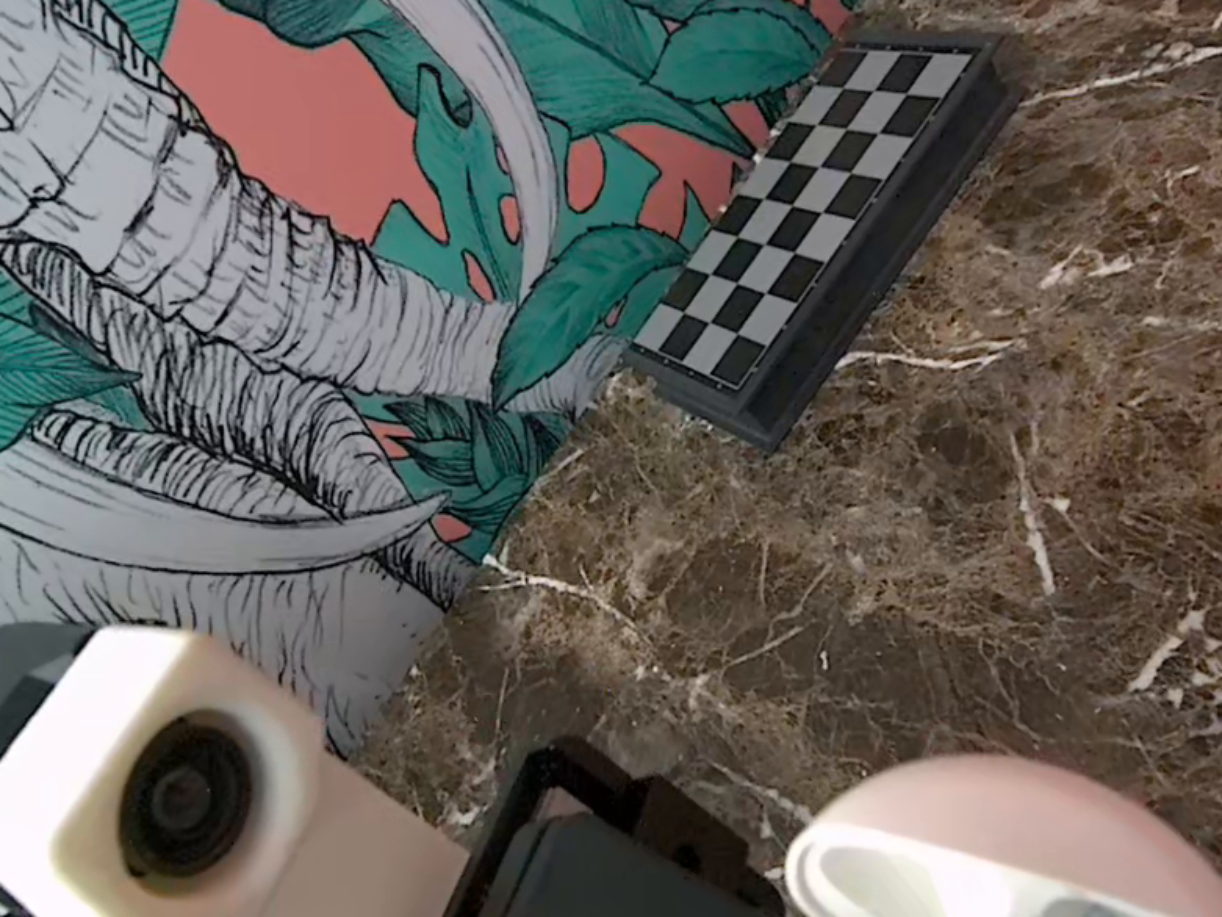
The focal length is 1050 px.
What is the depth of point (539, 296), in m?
0.734
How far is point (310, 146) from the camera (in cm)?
61.7
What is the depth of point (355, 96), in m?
0.625
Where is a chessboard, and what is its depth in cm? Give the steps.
Pixel: (891, 125)
Endpoints: (693, 411), (949, 38)
Size in the image = sqrt((949 - 693)^2 + (411 - 38)^2) = 452 px
True size ≈ 25.2 cm
Distance = focal length * true size / size in the image = 1050 * 25.2 / 452 = 58.5 cm
